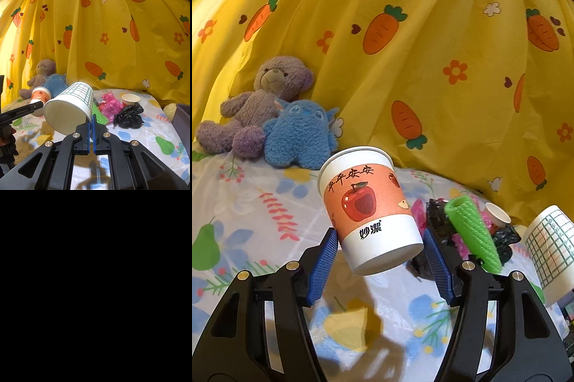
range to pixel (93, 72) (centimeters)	61.2
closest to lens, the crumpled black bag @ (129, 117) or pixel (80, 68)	crumpled black bag @ (129, 117)
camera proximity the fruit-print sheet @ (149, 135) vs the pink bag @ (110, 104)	fruit-print sheet
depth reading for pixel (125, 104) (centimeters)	31.8
